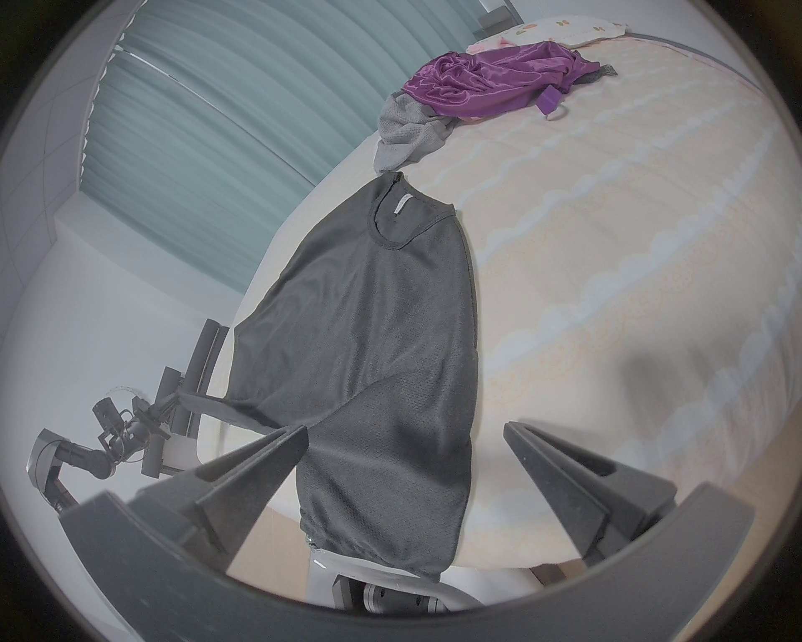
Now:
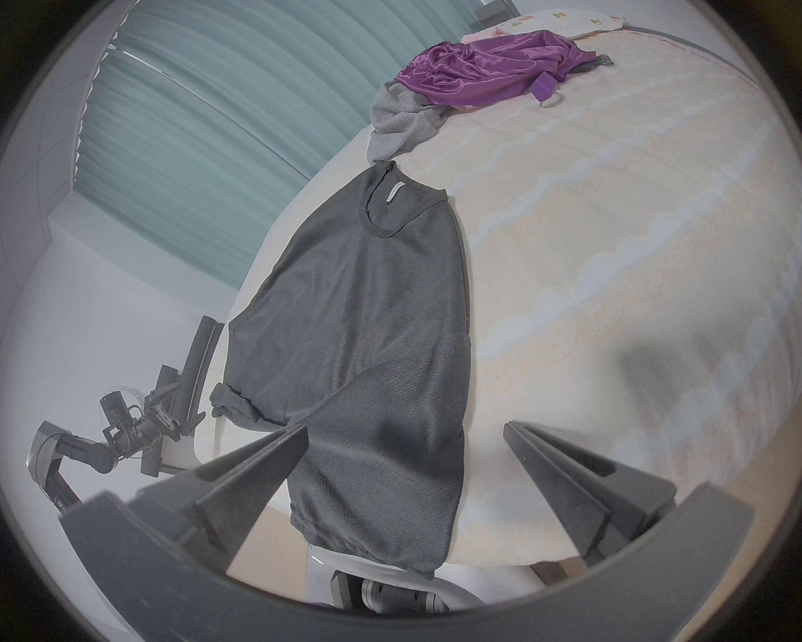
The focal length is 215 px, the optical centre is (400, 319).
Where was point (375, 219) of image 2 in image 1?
[383, 231]
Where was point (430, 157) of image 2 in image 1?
[437, 169]
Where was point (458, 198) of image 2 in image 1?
[465, 212]
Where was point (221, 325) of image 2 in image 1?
[225, 329]
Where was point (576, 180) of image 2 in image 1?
[581, 197]
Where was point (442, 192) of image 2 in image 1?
[450, 207]
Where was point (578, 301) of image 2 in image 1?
[581, 319]
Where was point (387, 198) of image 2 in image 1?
[395, 210]
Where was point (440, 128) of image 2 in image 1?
[447, 140]
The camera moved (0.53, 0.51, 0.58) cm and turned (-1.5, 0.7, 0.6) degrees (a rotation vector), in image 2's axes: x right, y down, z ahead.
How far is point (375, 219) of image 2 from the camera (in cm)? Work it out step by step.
Same point in image 1: (383, 231)
Lens distortion: small
With the camera's turn undone = (383, 231) rotated by (1.5, -0.7, -0.6) degrees = (379, 224)
Shift in y = 224 - 219 = 5 px, too small to triangulate
Depth by eye ≈ 23.9 cm
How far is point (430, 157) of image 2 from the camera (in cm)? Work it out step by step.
Same point in image 1: (437, 169)
Lens distortion: too large to triangulate
Depth by eye ≈ 24.7 cm
